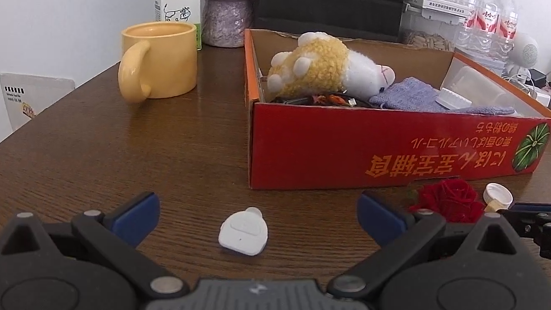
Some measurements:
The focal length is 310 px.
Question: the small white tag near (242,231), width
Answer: About 28 mm

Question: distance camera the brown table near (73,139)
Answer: About 266 mm

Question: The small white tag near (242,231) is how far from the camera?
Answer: About 173 mm

